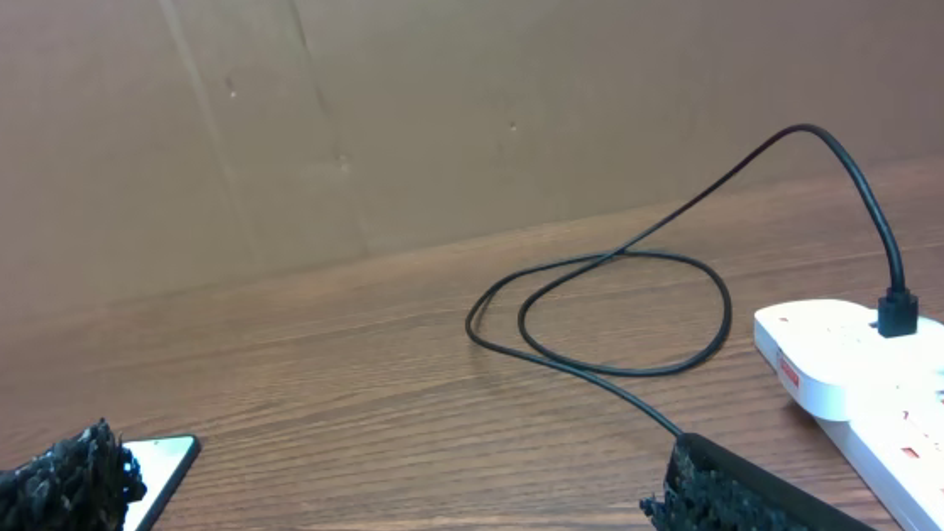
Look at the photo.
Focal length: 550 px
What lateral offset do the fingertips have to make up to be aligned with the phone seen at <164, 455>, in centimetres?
17.8 cm left
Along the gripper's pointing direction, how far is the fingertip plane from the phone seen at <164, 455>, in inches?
Around 9.3 in
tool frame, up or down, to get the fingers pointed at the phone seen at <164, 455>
Down
